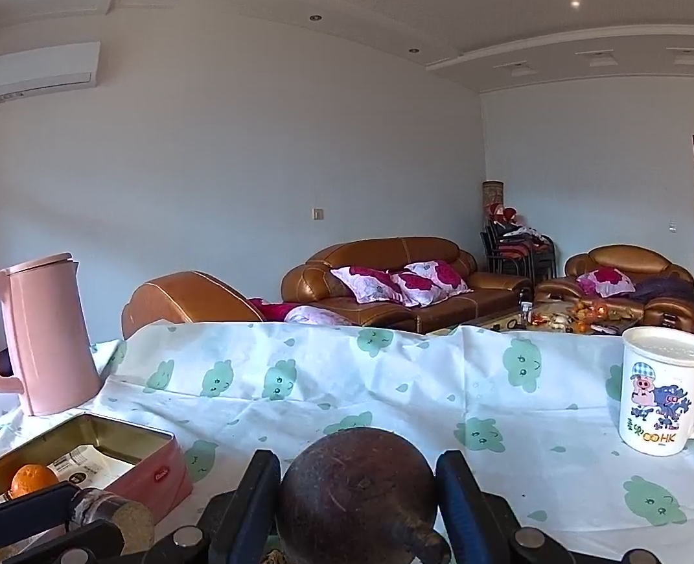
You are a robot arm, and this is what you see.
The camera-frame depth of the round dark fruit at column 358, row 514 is 0.09 m.
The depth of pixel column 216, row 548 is 0.06 m.
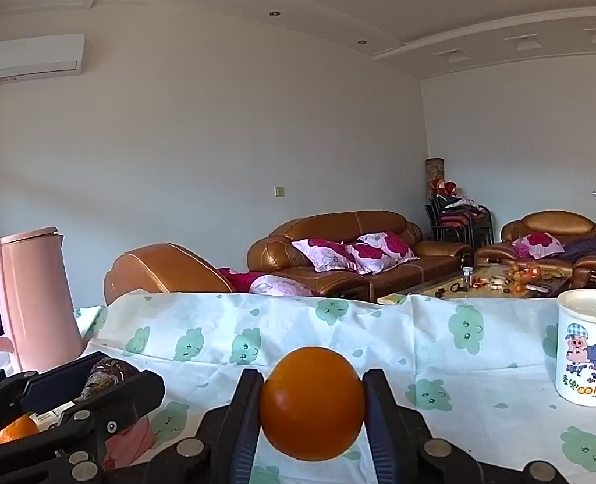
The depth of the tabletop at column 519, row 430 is 0.23 m.
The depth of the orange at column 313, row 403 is 0.10 m.
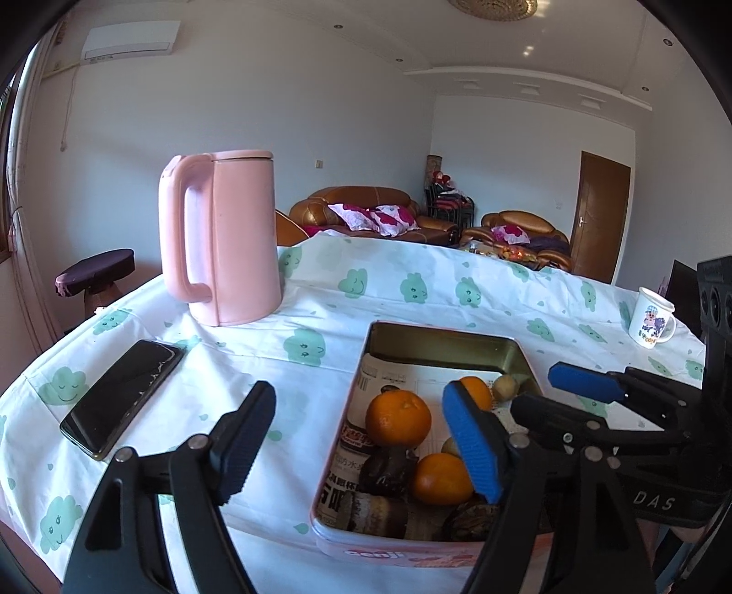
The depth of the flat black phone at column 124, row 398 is 0.18 m.
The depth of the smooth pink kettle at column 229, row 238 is 0.29 m.
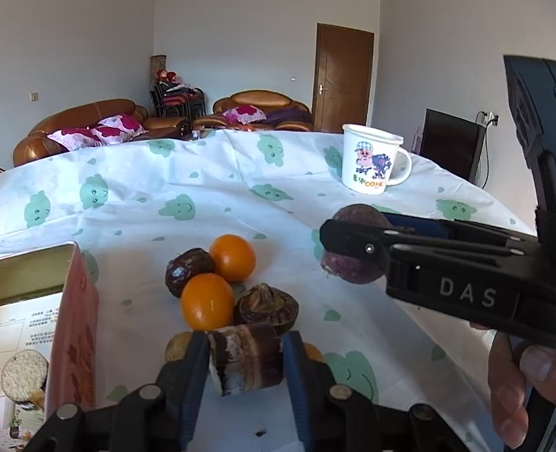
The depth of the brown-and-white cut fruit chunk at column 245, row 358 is 0.11 m.
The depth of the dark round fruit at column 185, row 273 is 0.18 m.
